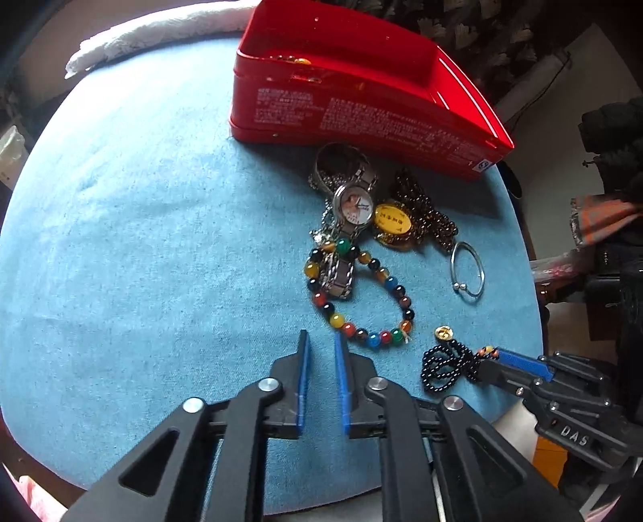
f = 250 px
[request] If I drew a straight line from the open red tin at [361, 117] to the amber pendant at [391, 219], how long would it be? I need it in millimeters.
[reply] about 73 mm
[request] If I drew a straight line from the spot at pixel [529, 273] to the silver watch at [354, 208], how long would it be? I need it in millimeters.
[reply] about 234 mm
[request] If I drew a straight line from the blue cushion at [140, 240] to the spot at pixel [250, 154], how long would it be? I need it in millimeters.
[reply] about 90 mm
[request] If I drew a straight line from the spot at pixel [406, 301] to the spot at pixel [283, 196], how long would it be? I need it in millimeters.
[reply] about 101 mm
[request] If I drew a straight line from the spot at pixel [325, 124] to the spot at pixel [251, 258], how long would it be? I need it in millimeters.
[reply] about 100 mm
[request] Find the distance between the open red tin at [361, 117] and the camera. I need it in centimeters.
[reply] about 13.7 cm
